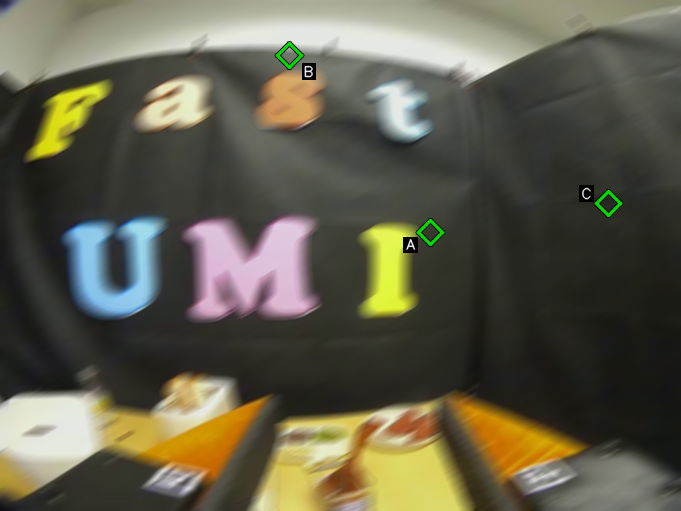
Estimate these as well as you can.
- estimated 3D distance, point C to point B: 121.4cm.
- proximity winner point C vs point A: Point C.
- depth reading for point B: 97.9cm.
